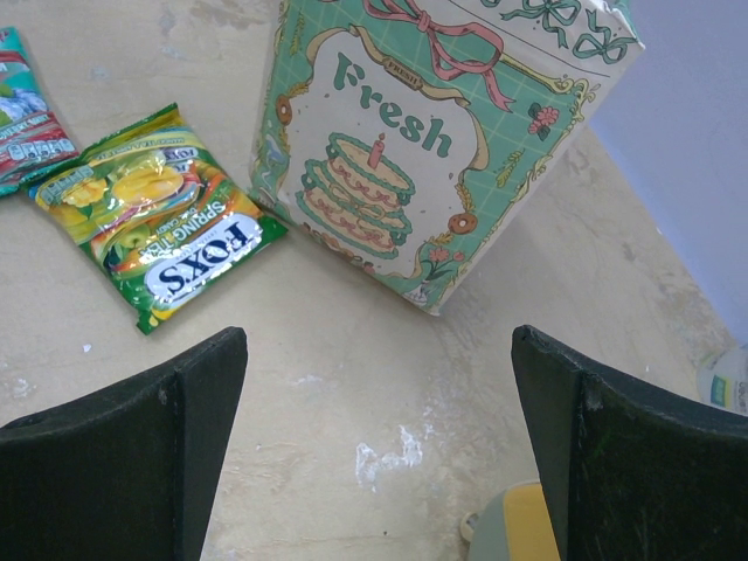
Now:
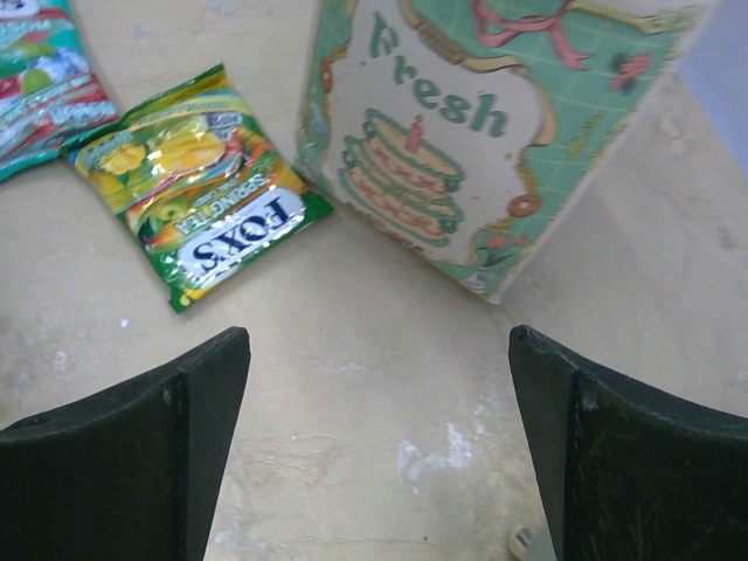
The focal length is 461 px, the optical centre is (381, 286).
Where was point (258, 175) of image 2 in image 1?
[217, 203]
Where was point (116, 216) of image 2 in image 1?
[79, 246]
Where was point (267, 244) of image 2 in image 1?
[228, 265]
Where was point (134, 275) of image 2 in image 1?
[96, 301]
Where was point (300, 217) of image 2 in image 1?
[259, 239]
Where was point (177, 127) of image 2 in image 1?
[136, 162]
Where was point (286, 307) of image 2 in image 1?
[246, 327]
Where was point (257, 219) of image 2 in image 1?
[218, 242]
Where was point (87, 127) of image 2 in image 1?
[46, 163]
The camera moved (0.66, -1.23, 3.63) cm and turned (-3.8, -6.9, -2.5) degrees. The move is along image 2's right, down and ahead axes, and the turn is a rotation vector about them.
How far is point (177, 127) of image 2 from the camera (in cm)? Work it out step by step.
Same point in image 1: (136, 162)
Lens distortion: small
Corrected for the turn = (136, 162) rotated by (3.8, 6.9, 2.5) degrees = (205, 127)
Parallax in x = 205 − 177 = 28 px
Pixels from centre = 205 − 381 = -176 px
Depth = (focal length × move right − pixels from centre × move ahead) ÷ parallax = (461 × 0.66 − (-176) × 3.63) ÷ 28 = (304.26 − (-638.88)) ÷ 28 = 943.14 ÷ 28 = 33.7 cm
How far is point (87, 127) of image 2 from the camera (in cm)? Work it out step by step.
Same point in image 1: (46, 163)
Lens distortion: small
Corrected for the turn = (46, 163) rotated by (3.8, 6.9, 2.5) degrees = (125, 127)
Parallax in x = 125 − 87 = 38 px
Pixels from centre = 125 − 381 = -256 px
Depth = (focal length × move right − pixels from centre × move ahead) ÷ parallax = (461 × 0.66 − (-256) × 3.63) ÷ 38 = (304.26 − (-929.28)) ÷ 38 = 1233.54 ÷ 38 = 32.5 cm
